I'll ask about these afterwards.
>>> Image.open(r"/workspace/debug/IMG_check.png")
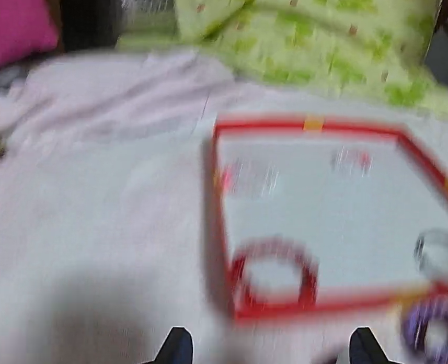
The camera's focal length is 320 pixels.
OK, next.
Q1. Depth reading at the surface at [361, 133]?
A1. ~40.9 cm

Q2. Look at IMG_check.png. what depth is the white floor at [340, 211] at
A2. ~28.9 cm

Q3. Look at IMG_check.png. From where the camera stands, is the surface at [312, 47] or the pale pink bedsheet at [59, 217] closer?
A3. the pale pink bedsheet at [59, 217]

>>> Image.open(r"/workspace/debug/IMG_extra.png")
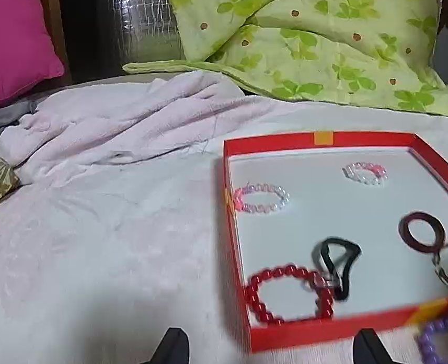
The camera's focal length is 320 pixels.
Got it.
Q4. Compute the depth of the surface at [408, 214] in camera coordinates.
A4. ~28.0 cm

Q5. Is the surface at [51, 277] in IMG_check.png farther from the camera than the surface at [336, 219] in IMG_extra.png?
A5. no

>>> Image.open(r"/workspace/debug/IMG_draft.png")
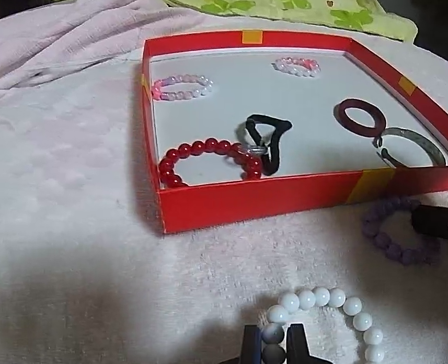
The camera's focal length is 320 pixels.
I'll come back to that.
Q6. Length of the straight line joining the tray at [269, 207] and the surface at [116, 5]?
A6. ~43.1 cm

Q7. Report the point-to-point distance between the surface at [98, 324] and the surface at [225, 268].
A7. ~7.1 cm

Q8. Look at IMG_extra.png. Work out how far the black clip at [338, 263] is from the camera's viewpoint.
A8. ~24.1 cm

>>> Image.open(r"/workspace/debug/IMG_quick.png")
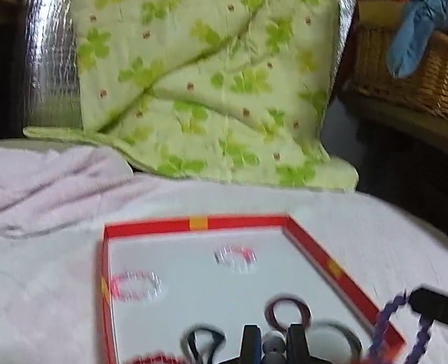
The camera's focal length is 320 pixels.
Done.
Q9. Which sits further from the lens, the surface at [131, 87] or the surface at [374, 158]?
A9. the surface at [374, 158]

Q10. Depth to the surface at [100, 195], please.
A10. ~50.0 cm

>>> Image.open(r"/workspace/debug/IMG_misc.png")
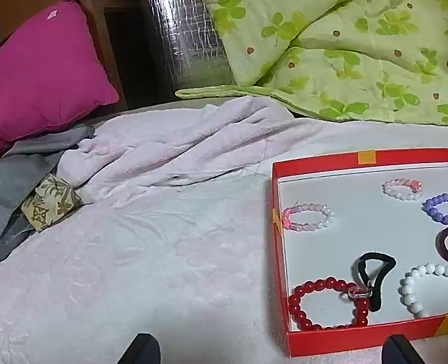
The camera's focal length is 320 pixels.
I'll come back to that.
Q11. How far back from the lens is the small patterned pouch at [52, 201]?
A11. ~53.2 cm

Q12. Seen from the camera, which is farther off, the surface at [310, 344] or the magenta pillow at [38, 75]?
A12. the magenta pillow at [38, 75]

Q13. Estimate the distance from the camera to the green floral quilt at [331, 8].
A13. ~76.1 cm

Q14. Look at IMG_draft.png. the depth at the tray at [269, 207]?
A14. ~17.8 cm

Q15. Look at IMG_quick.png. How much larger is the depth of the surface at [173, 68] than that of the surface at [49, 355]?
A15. ~59.9 cm

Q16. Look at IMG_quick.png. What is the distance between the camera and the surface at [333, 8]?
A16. ~87.5 cm

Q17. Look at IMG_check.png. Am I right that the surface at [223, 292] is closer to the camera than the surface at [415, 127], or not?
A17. yes

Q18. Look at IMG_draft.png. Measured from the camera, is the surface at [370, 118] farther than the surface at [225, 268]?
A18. yes

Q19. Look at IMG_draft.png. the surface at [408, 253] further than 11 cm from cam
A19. yes

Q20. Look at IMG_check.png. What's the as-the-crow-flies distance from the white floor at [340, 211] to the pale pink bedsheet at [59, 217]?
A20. ~27.7 cm

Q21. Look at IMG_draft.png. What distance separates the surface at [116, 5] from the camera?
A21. ~42.5 cm

